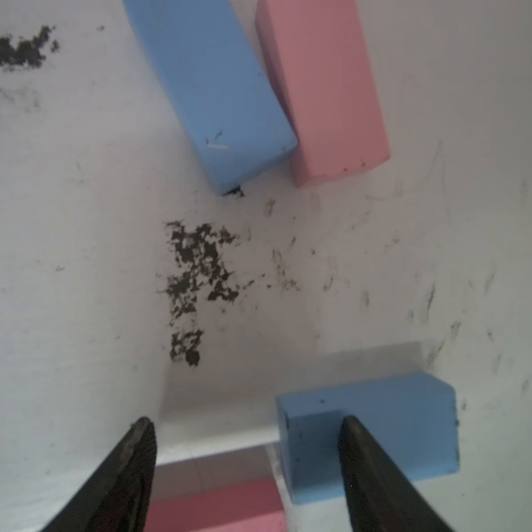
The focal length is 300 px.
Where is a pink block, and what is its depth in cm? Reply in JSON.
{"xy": [309, 32], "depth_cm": 9.5}
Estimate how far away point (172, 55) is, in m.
0.091
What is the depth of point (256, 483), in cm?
10.7
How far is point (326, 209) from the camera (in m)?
0.111
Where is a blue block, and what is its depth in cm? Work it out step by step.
Pixel: (191, 36)
Endpoints: (170, 99), (255, 56)
Size in pixels = √((255 - 170)² + (99 - 56)²) = 95 px
Actual size ≈ 2.9 cm
Depth = focal length × actual size / size in pixels = 300 × 2.9 / 95 = 9.2 cm
